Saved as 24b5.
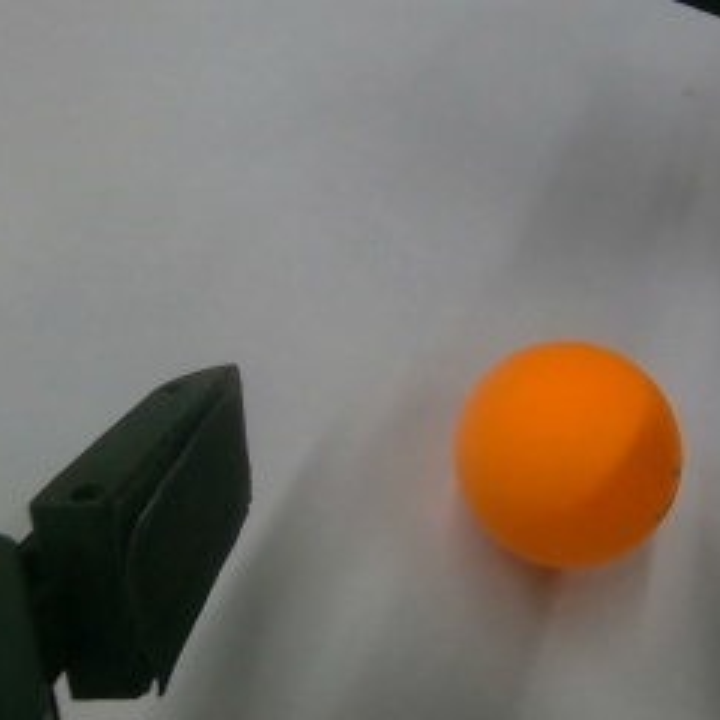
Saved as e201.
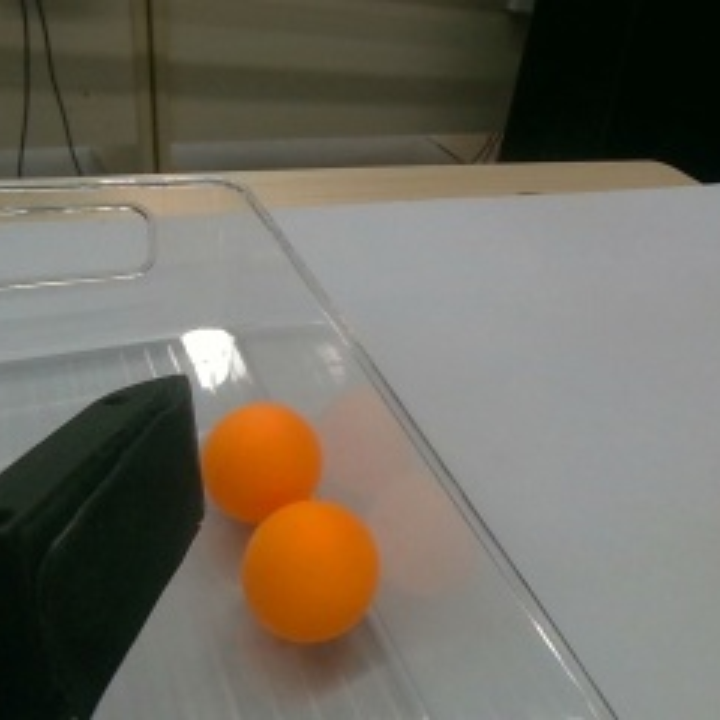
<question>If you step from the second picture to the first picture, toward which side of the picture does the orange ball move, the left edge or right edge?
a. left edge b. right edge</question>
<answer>b</answer>
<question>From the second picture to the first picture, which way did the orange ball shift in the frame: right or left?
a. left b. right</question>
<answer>b</answer>
